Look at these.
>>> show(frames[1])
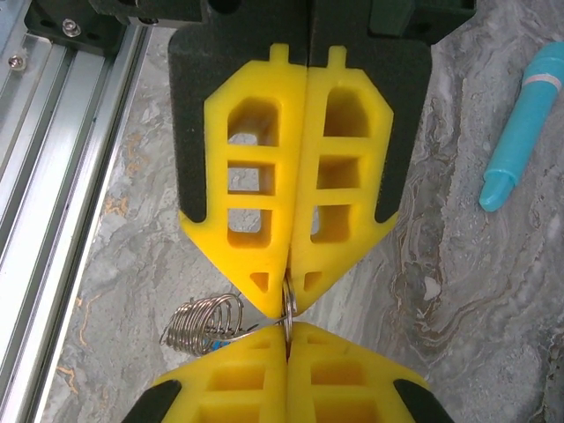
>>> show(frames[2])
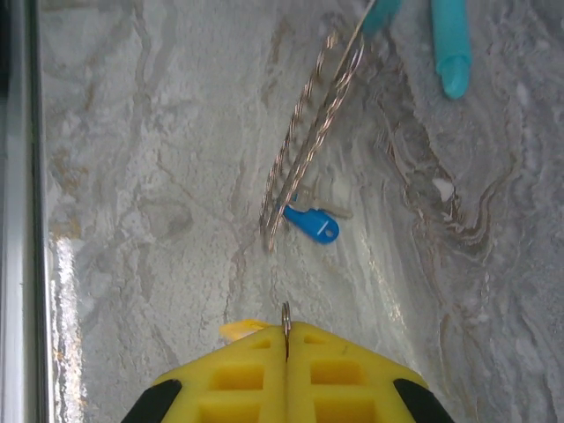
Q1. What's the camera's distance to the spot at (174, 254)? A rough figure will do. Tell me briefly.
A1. Close to 22 cm.

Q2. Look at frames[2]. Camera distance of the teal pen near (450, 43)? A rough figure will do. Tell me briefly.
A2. Close to 33 cm.

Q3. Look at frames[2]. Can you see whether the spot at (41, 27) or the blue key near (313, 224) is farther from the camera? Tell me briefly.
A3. Farther: the spot at (41, 27)

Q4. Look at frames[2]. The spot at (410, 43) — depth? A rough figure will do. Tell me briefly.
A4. Estimated at 37 cm.

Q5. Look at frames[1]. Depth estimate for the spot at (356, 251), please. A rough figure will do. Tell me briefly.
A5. It's about 9 cm away.

